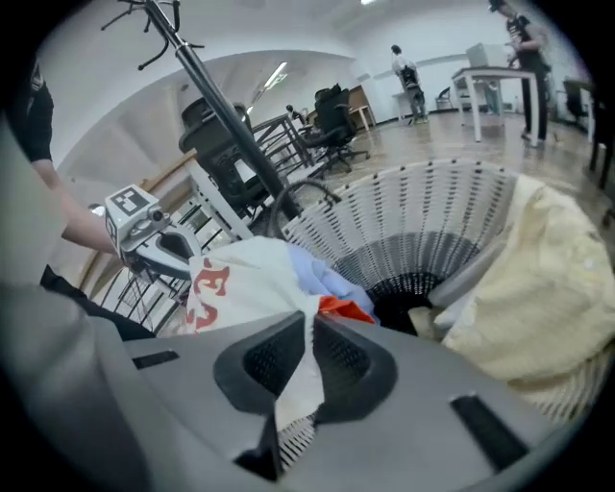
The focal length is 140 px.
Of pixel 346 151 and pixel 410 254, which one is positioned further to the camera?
pixel 346 151

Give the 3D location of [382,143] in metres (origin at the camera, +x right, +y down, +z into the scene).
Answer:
(1.104, -1.522, 1.790)

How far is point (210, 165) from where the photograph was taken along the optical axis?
82.5 cm

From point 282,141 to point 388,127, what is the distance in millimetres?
2627

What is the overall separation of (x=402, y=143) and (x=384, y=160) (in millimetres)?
619

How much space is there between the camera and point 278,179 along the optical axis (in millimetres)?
406

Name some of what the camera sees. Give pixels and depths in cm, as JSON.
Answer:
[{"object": "laundry basket", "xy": [422, 211], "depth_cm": 23.0}]

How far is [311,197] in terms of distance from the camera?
4.801ft

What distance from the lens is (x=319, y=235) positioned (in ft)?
0.873

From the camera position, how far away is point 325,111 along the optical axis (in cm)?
151.6

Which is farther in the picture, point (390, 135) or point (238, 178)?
point (390, 135)

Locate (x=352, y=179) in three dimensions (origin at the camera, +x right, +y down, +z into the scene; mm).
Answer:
(417, -641, 1321)

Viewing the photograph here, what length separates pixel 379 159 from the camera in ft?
4.530

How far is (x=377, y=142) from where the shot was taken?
1.947 meters

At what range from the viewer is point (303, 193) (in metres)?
1.693

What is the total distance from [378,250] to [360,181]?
0.549ft

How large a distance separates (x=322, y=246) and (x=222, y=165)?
105.0 centimetres

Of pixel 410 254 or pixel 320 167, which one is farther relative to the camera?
pixel 320 167
